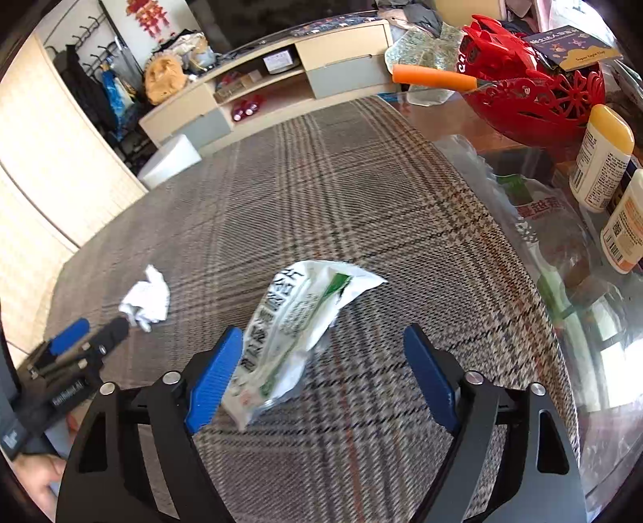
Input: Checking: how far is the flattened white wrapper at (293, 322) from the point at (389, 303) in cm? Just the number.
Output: 6.0
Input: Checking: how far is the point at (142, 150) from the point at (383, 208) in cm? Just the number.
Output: 203.0
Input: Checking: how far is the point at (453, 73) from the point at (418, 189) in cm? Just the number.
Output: 14.4
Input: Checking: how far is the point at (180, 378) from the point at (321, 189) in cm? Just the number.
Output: 19.3
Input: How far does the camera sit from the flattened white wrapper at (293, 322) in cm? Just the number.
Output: 13.0
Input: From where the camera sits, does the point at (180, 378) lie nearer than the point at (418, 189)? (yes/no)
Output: Yes
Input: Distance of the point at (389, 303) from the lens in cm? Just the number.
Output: 14.8
